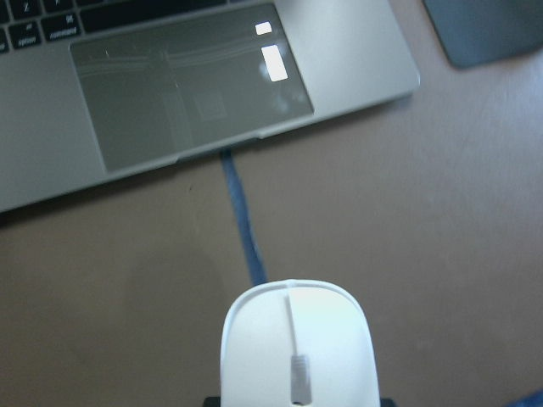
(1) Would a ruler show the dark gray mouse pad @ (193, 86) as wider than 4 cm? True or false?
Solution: True
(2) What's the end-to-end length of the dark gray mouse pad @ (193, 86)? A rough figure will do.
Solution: About 13 cm
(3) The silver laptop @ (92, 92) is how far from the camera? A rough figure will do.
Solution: About 24 cm
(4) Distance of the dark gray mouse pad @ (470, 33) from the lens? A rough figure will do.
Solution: About 30 cm
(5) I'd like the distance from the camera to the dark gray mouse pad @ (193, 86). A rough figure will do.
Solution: About 25 cm
